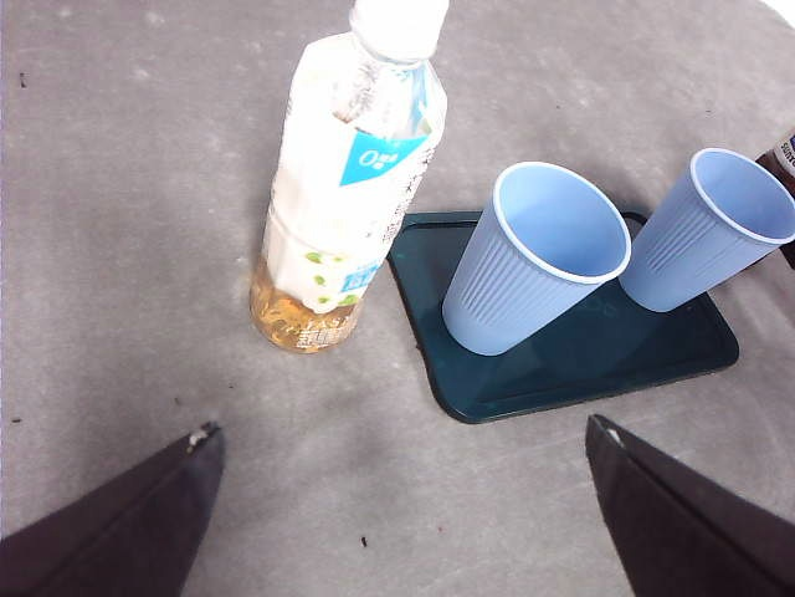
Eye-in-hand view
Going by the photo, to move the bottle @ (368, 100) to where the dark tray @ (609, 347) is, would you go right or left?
right

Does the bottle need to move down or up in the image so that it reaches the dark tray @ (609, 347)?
down

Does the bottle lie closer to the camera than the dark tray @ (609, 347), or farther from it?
closer

